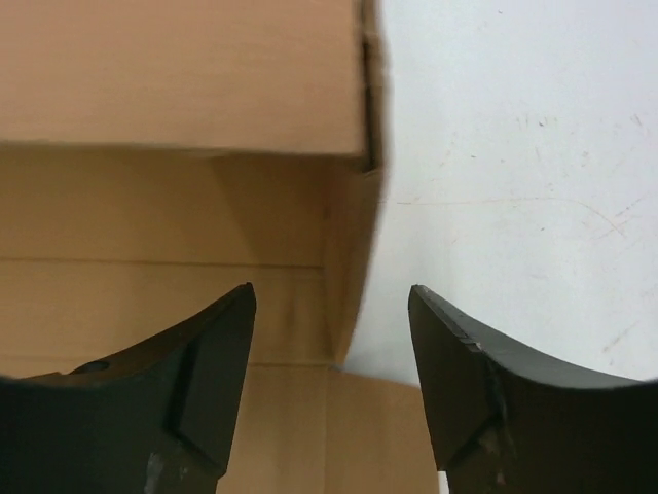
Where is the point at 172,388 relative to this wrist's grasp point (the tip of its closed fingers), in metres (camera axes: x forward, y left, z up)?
(-0.072, 0.030, -0.010)

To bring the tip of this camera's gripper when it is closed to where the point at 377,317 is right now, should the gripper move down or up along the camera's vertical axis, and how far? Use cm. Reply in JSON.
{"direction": "down", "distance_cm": 2.2}

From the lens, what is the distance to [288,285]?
239 mm

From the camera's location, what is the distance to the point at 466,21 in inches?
13.37

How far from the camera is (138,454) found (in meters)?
0.065

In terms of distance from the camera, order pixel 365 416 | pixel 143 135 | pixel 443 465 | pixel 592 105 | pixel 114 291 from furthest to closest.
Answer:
pixel 592 105, pixel 114 291, pixel 365 416, pixel 443 465, pixel 143 135

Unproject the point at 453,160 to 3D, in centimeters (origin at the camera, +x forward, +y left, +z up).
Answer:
(28.1, -8.4, 6.3)

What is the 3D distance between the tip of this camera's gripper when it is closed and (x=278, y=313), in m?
0.091

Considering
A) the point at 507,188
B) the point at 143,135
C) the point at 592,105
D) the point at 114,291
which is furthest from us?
the point at 592,105

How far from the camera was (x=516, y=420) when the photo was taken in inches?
2.50

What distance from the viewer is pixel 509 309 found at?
9.44 inches

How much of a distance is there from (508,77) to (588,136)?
0.075 m

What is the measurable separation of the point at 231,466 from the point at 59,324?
0.418 ft

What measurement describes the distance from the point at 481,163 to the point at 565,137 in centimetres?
7.1

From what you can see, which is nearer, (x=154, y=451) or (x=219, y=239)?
(x=154, y=451)

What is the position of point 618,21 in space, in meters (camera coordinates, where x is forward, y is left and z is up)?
(0.345, -0.247, 0.199)

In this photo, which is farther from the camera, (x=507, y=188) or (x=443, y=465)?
(x=507, y=188)

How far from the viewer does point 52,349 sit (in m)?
0.222

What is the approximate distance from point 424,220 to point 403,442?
0.133 meters

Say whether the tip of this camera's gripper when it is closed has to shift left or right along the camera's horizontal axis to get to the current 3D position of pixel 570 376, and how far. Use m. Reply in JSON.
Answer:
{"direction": "right", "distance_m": 0.041}

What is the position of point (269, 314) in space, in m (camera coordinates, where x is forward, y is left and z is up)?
(0.232, 0.037, -0.037)

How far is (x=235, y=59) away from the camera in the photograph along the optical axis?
0.070m

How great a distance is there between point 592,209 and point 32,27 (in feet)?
0.990

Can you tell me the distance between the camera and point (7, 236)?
0.225 meters

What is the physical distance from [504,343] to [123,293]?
0.217 metres

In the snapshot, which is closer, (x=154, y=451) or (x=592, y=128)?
(x=154, y=451)

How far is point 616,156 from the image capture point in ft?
0.938
